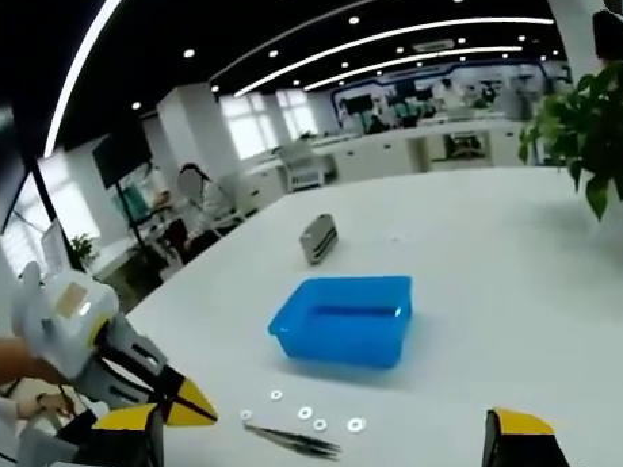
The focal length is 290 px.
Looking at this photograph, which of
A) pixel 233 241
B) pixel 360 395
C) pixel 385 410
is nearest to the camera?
pixel 385 410

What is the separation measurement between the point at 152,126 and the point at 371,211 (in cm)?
504.9

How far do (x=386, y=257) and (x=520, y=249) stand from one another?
0.844ft

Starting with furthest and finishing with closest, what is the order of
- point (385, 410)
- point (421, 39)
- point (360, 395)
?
1. point (421, 39)
2. point (360, 395)
3. point (385, 410)

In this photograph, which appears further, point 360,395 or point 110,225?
point 110,225

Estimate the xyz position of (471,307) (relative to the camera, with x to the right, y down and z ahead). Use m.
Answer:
(0.217, 0.095, 0.333)

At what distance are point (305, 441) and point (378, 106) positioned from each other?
5.92 metres

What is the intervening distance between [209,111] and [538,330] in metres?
4.82

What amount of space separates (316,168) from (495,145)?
1.86m

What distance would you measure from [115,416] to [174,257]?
8.369ft

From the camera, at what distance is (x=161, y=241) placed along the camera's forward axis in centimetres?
225.5

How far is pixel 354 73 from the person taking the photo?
17.755 ft

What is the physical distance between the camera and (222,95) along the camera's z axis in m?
5.17

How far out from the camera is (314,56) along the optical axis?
4.50 m

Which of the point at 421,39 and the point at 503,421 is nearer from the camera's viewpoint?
the point at 503,421

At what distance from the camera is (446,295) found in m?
0.38

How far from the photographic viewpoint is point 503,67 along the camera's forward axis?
3834mm

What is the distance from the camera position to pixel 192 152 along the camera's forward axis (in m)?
4.04

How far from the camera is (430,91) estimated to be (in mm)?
4718

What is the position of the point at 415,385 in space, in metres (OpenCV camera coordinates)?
(0.111, 0.159, 0.259)

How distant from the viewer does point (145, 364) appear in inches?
7.77

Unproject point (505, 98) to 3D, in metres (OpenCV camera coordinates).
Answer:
(2.069, -1.579, 2.352)

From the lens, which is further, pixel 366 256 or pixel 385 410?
pixel 366 256
